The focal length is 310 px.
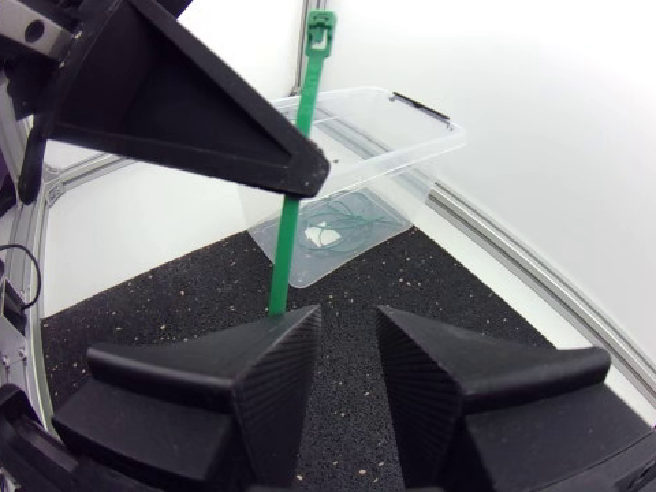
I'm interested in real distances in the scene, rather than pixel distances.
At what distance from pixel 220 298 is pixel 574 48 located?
1.915ft

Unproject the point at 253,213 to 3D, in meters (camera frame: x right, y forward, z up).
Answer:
(-0.095, 0.388, 0.040)

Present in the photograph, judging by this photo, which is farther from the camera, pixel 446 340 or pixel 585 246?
pixel 585 246

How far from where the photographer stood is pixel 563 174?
0.36 meters

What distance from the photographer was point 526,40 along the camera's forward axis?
311 mm

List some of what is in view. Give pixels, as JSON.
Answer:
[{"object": "tie", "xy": [291, 234]}]

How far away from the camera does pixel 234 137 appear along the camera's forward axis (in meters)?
0.08

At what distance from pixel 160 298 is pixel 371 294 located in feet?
0.89

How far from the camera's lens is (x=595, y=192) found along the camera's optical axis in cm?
32.5

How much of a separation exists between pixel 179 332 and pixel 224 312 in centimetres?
6.1

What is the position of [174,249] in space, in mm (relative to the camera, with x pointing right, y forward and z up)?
(-228, 420, -7)

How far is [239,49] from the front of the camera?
596 mm

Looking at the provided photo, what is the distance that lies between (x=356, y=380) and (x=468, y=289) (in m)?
0.21

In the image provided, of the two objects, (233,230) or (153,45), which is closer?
(153,45)

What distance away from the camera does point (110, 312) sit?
0.32 m

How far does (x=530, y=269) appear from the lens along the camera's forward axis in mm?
425

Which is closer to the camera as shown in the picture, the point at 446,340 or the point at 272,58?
the point at 446,340

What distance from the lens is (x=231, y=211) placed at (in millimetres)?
493
